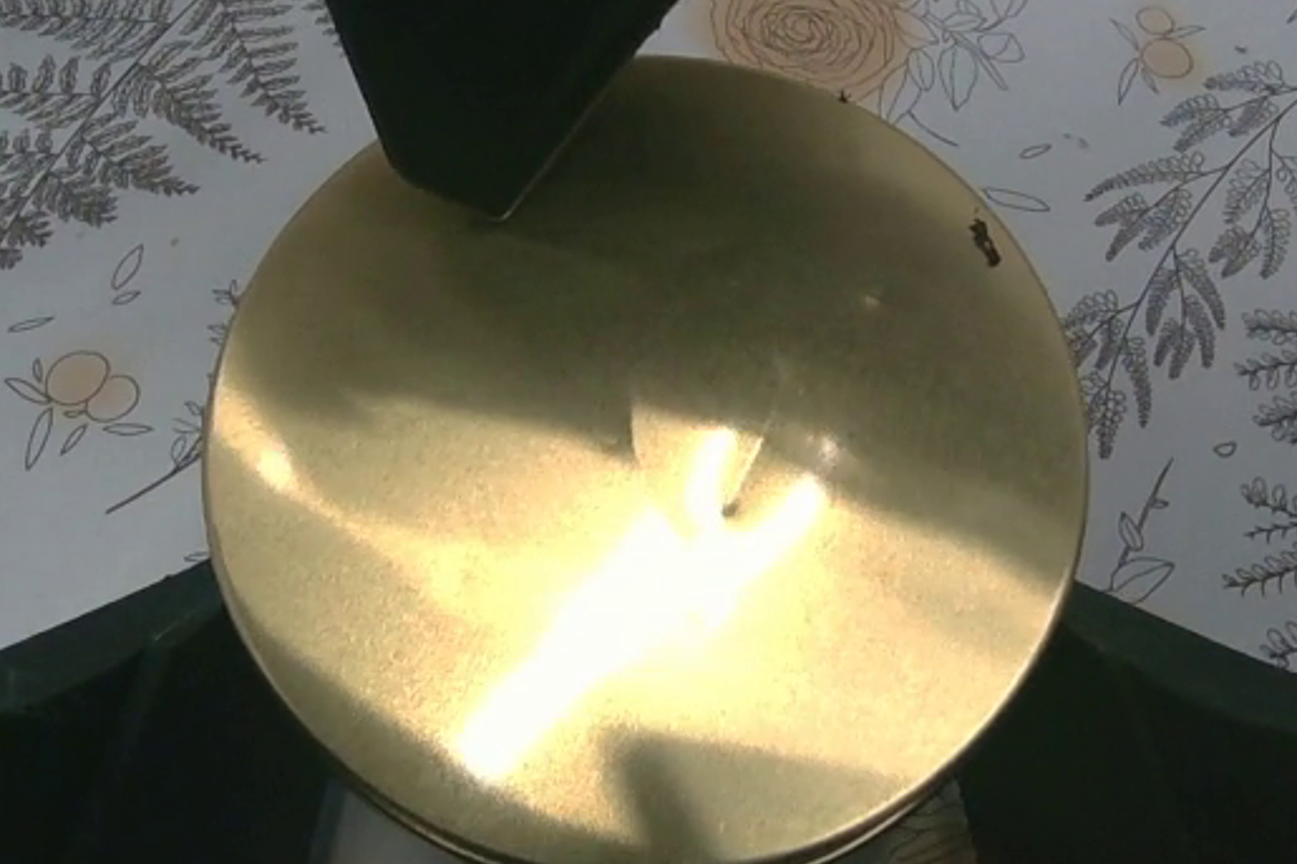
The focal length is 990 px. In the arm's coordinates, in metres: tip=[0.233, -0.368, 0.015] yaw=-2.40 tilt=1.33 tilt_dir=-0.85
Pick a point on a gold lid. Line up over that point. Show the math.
Gold lid: pixel (645, 510)
Spot straight below the gripper: (636, 519)
Gap right in the image ~ -0.003 m
Gap up in the image ~ -0.020 m
Image right, in the arm's axes = (cos(yaw), sin(yaw)) = (cos(-2.40), sin(-2.40)) = (-0.737, -0.675)
Image up, in the arm's axes = (-sin(yaw), cos(yaw)) = (0.675, -0.737)
Move = gap right * image right + gap up * image up = -0.003 * (-0.737, -0.675) + (-0.020) * (0.675, -0.737) = (-0.011, 0.017) m
New position = tip + move = (0.233, -0.368) + (-0.011, 0.017) = (0.222, -0.351) m
Length of the move = sqrt((-0.011)**2 + 0.017**2) = 0.02025 m
Lined up already (within 0.02 m)? 0.02025 >= 0.02, so no
